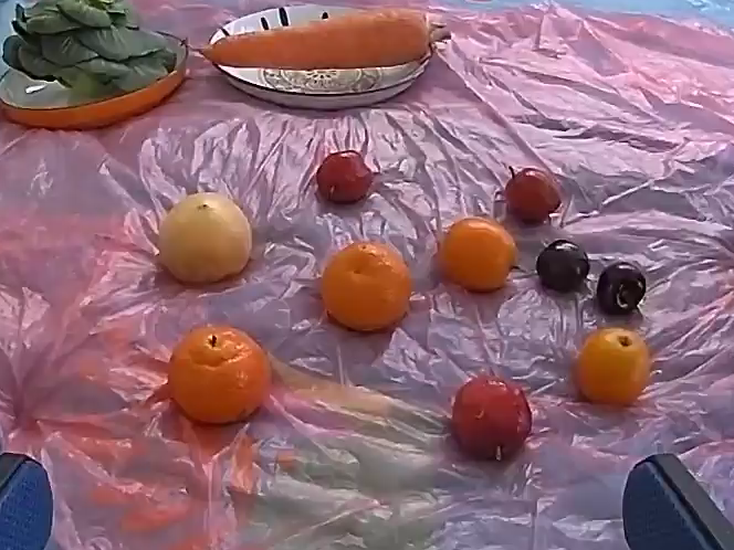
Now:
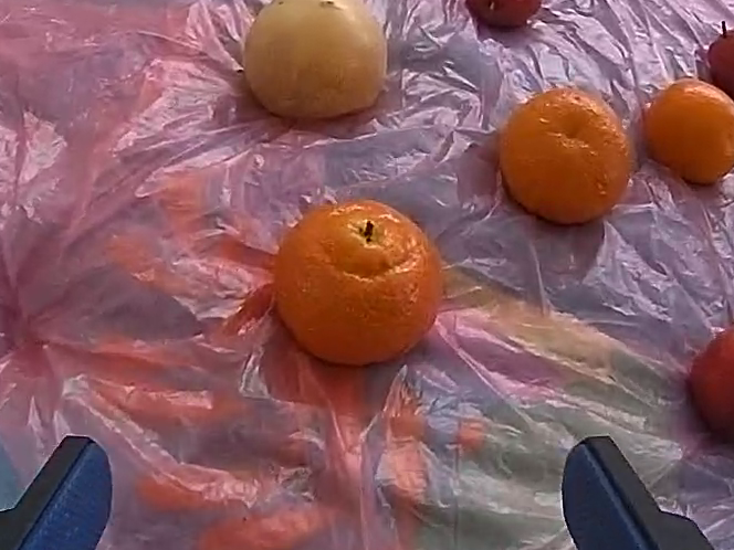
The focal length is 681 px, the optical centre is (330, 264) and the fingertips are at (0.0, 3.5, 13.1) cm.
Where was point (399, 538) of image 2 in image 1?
[235, 514]
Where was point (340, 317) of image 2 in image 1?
[200, 392]
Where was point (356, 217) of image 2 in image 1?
[209, 334]
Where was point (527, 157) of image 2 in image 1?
[333, 290]
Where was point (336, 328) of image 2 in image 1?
[199, 399]
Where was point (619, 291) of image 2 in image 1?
[398, 369]
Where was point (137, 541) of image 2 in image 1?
[86, 519]
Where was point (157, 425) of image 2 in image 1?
[100, 458]
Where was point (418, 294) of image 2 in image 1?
[248, 376]
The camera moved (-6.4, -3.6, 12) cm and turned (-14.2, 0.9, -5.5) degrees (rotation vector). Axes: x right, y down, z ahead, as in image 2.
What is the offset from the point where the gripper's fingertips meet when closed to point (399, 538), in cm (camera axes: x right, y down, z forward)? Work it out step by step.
Match in image 1: (235, 514)
Lens distortion: large, but it has little effect on this depth
With the camera's turn undone = (235, 514) rotated by (14.2, -0.9, 5.5) degrees = (215, 326)
Parallax in y = 326 - 538 = -212 px
Pixels from centre = 326 - 264 = 62 px
Depth = (focal length * move down - pixels from centre * move ahead) / parallax = (681 * (-3.6) - 62 * 12) / (-212) = (-2451.6 - 744) / (-212) = -3195.6 / (-212) = 15.1 cm
Right of the camera ~ 1.6 cm
Down from the camera ~ 6.4 cm
Offset = (right, down, depth) - fingertips = (1.6, 6.4, 15.1) - (0.0, 3.5, 13.1) = (1.6, 2.9, 2.0) cm
Would closing now pinch that exact spot? no
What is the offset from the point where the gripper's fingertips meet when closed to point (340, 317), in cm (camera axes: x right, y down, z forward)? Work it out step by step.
Match in image 1: (200, 392)
Lens distortion: small
With the camera's turn undone = (200, 392) rotated by (14.2, -0.9, 5.5) degrees = (187, 209)
Parallax in x = 187 - 340 = -153 px
Pixels from centre = 187 - 330 = -143 px
Depth = (focal length * move right - pixels from centre * move ahead) / parallax = (681 * (-6.4) - (-143) * 12) / (-153) = (-4358.4 - (-1716)) / (-153) = -2642.4 / (-153) = 17.3 cm
Right of the camera = (x - centre x) * depth / focal length = (340 - 330) * 17.3 / 681 = 0.3 cm
Down from the camera = (y - centre y) * depth / focal length = (317 - 264) * 17.3 / 681 = 1.3 cm
Offset = (right, down, depth) - fingertips = (0.3, 1.3, 17.3) - (0.0, 3.5, 13.1) = (0.3, -2.2, 4.2) cm
Would closing now pinch that exact spot? no
